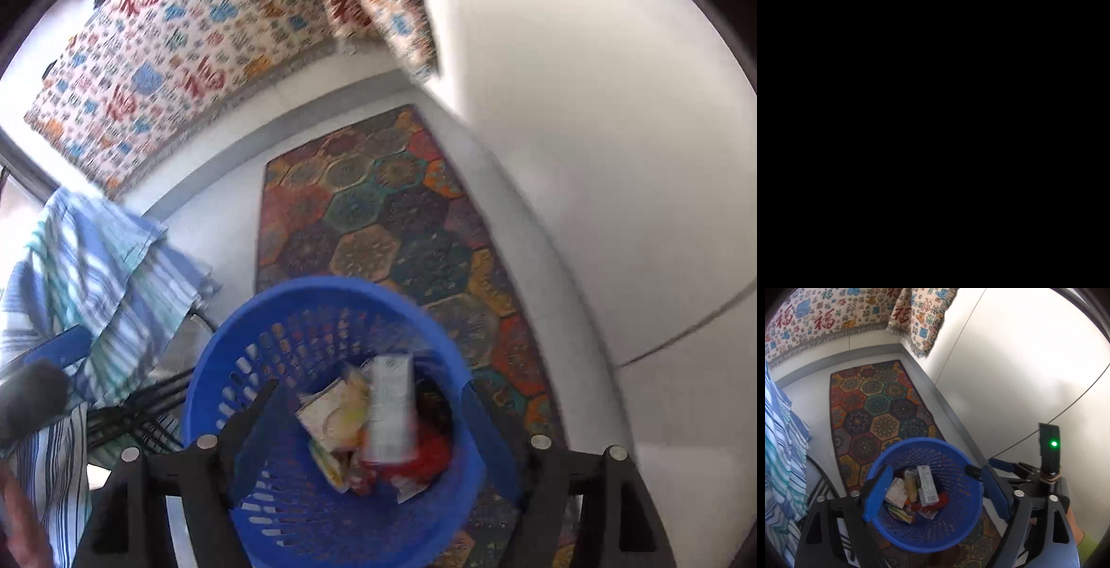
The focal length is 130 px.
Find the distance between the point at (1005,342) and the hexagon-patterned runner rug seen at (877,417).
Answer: It's about 526 mm.
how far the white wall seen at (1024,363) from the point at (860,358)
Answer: I'd say 861 mm.
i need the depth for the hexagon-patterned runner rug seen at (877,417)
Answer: Approximately 508 mm.
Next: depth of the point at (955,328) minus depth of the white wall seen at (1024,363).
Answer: Just about 114 mm.
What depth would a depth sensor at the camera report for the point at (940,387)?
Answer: It's roughly 551 mm from the lens.
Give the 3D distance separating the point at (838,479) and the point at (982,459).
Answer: Somewhere around 535 mm.
